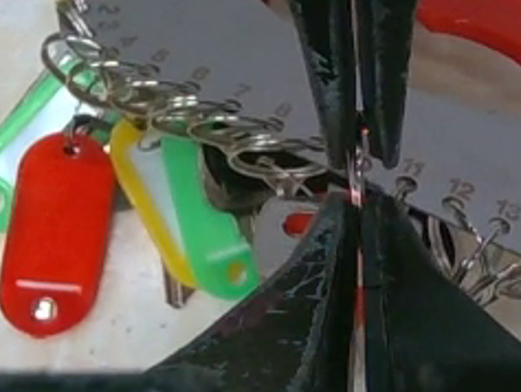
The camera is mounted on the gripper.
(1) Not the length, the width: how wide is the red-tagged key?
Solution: For the red-tagged key, the width is 2.2 centimetres.
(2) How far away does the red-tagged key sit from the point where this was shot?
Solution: The camera sees the red-tagged key at a depth of 20.5 centimetres.
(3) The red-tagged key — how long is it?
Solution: The true length of the red-tagged key, not its pixel size, is 4.9 centimetres.
